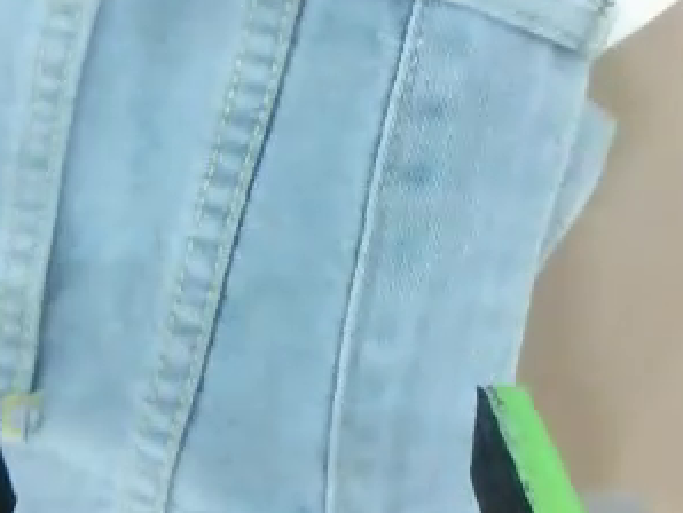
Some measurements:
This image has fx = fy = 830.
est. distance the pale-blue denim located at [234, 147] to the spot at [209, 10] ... 3.0 centimeters
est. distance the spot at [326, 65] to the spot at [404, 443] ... 9.0 centimeters
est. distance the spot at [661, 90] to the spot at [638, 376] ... 9.7 centimeters
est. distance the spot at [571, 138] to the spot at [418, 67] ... 4.1 centimeters
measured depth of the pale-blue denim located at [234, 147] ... 17.9 centimeters
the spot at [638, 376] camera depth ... 27.5 centimeters
